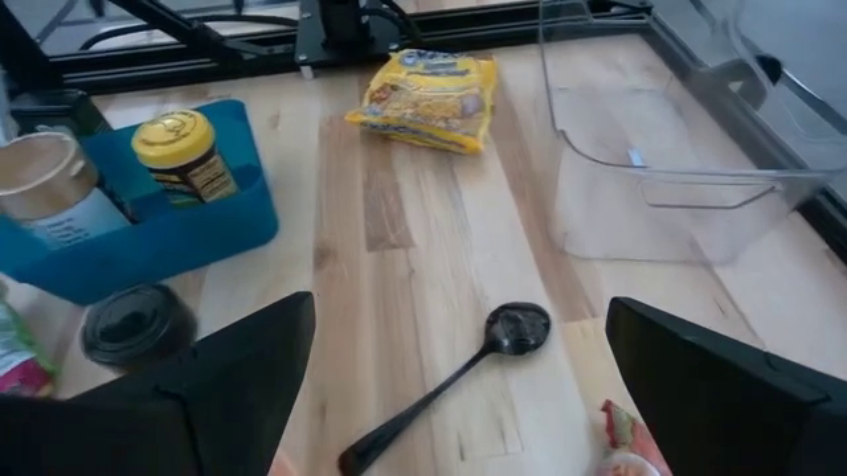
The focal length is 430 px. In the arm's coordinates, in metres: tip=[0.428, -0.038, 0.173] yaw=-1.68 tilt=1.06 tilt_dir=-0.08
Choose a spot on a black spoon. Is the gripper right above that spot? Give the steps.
Black spoon: pixel (516, 328)
Spot straight below the gripper: (457, 473)
Error right in the picture: about 0.045 m
Error up in the picture: about 0.087 m
Picture right, in the arm's axes = (cos(yaw), sin(yaw)) = (cos(-1.68), sin(-1.68)) = (-0.109, -0.994)
Picture up, in the arm's axes = (-sin(yaw), cos(yaw)) = (0.994, -0.109)
Move = error right * picture right + error up * picture up = 0.045 * (-0.109, -0.994) + 0.087 * (0.994, -0.109) = (0.082, -0.054) m
Target = tip + move = (0.428, -0.038) + (0.082, -0.054) = (0.510, -0.092) m
Distance to move = sqrt(0.082^2 + (-0.054)^2) = 0.098 m
Lined up (within 0.02 m)? 0.098 >= 0.02, so no
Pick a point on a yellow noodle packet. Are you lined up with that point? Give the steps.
Yellow noodle packet: pixel (426, 81)
Spot straight below the gripper: (457, 473)
Error right in the picture: about -0.015 m
Error up in the picture: about 0.336 m
Picture right, in the arm's axes = (cos(yaw), sin(yaw)) = (cos(-1.68), sin(-1.68)) = (-0.109, -0.994)
Picture up, in the arm's axes = (-sin(yaw), cos(yaw)) = (0.994, -0.109)
Move = error right * picture right + error up * picture up = -0.015 * (-0.109, -0.994) + 0.336 * (0.994, -0.109) = (0.336, -0.022) m
Target = tip + move = (0.428, -0.038) + (0.336, -0.022) = (0.764, -0.060) m
Distance to move = sqrt(0.336^2 + (-0.022)^2) = 0.337 m
Lined up (within 0.02 m)? 0.337 >= 0.02, so no
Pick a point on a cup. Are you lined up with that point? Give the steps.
Cup: pixel (48, 185)
Spot straight below the gripper: (457, 473)
Error right in the picture: about -0.243 m
Error up in the picture: about 0.135 m
Picture right, in the arm's axes = (cos(yaw), sin(yaw)) = (cos(-1.68), sin(-1.68)) = (-0.109, -0.994)
Picture up, in the arm's axes = (-sin(yaw), cos(yaw)) = (0.994, -0.109)
Move = error right * picture right + error up * picture up = -0.243 * (-0.109, -0.994) + 0.135 * (0.994, -0.109) = (0.161, 0.227) m
Target = tip + move = (0.428, -0.038) + (0.161, 0.227) = (0.589, 0.189) m
Distance to move = sqrt(0.161^2 + 0.227^2) = 0.278 m
Lined up (within 0.02 m)? 0.278 >= 0.02, so no
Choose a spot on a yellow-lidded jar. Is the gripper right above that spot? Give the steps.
Yellow-lidded jar: pixel (185, 151)
Spot straight below the gripper: (457, 473)
Error right in the picture: about -0.170 m
Error up in the picture: about 0.166 m
Picture right, in the arm's axes = (cos(yaw), sin(yaw)) = (cos(-1.68), sin(-1.68)) = (-0.109, -0.994)
Picture up, in the arm's axes = (-sin(yaw), cos(yaw)) = (0.994, -0.109)
Move = error right * picture right + error up * picture up = -0.170 * (-0.109, -0.994) + 0.166 * (0.994, -0.109) = (0.184, 0.151) m
Target = tip + move = (0.428, -0.038) + (0.184, 0.151) = (0.612, 0.113) m
Distance to move = sqrt(0.184^2 + 0.151^2) = 0.238 m
Lined up (within 0.02 m)? 0.238 >= 0.02, so no
